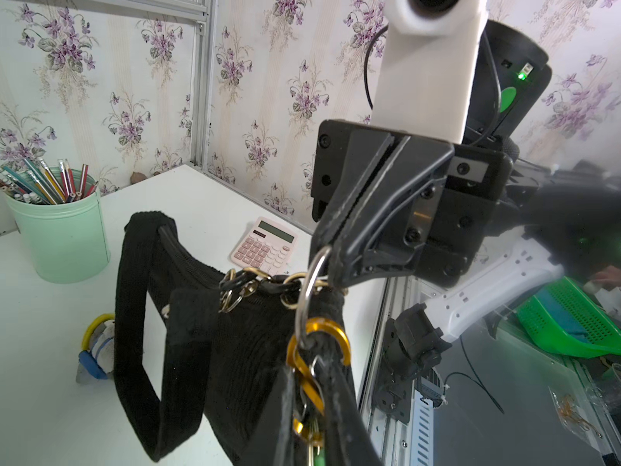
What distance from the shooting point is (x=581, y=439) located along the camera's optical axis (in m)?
0.554

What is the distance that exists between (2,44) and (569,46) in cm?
96.9

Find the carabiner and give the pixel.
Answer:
[304, 376]

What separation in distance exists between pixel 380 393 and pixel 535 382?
17.54 inches

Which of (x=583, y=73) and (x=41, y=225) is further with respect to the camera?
(x=583, y=73)

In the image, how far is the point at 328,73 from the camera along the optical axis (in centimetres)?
65.5

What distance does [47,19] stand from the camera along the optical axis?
1.450ft

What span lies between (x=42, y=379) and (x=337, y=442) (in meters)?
0.487

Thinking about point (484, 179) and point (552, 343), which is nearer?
point (484, 179)

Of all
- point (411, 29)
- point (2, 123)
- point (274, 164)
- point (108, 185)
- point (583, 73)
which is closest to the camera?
point (411, 29)

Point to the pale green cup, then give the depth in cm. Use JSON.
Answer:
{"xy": [65, 237], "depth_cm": 40.6}

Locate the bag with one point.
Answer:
(250, 334)

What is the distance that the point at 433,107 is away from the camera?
0.123 m

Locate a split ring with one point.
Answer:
[308, 284]

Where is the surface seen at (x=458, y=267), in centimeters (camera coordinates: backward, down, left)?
(-13.3, 1.6, -7.5)

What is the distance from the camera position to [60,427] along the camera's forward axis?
1.074 feet

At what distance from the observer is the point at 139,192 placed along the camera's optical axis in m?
0.672

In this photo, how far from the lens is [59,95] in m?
0.501

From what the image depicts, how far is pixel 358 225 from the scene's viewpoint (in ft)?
0.272

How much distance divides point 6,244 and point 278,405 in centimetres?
66.6

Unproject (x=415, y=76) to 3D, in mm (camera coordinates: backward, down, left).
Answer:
(-121, -68, -49)
